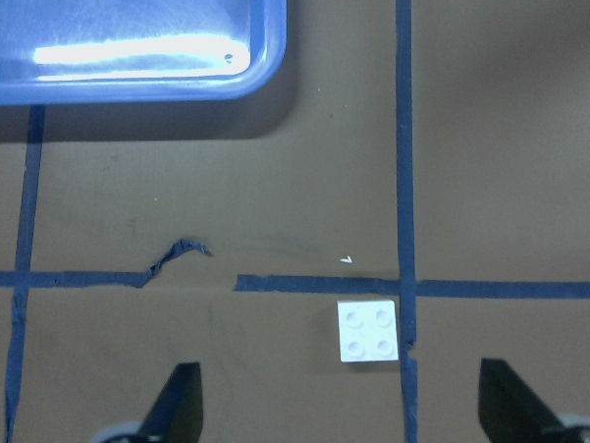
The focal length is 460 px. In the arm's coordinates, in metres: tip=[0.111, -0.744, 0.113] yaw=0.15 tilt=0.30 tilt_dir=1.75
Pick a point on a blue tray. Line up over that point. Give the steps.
Blue tray: pixel (77, 35)
Spot straight below the gripper: (328, 341)
Error right in the picture ≈ -0.161 m
Error up in the picture ≈ 0.199 m
Picture right, in the arm's axes = (cos(yaw), sin(yaw)) = (cos(0.15), sin(0.15)) = (0.989, 0.149)
Picture up, in the arm's axes = (-sin(yaw), cos(yaw)) = (-0.149, 0.989)
Move = error right × picture right + error up × picture up = -0.161 × (0.989, 0.149) + 0.199 × (-0.149, 0.989) = (-0.189, 0.173) m
Goal = tip + move = (0.111, -0.744) + (-0.189, 0.173) = (-0.078, -0.571) m
Distance to move = √((-0.189)² + 0.173²) = 0.256 m
Lined up already (within 0.02 m)? 0.256 ≥ 0.02, so no
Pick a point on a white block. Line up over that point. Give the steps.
White block: pixel (366, 322)
Spot straight below the gripper: (328, 341)
Error right in the picture ≈ 0.021 m
Error up in the picture ≈ 0.011 m
Picture right, in the arm's axes = (cos(yaw), sin(yaw)) = (cos(0.15), sin(0.15)) = (0.989, 0.149)
Picture up, in the arm's axes = (-sin(yaw), cos(yaw)) = (-0.149, 0.989)
Move = error right × picture right + error up × picture up = 0.021 × (0.989, 0.149) + 0.011 × (-0.149, 0.989) = (0.019, 0.014) m
Goal = tip + move = (0.111, -0.744) + (0.019, 0.014) = (0.130, -0.730) m
Distance to move = √(0.019² + 0.014²) = 0.024 m
Lined up already (within 0.02 m)? 0.024 ≥ 0.02, so no
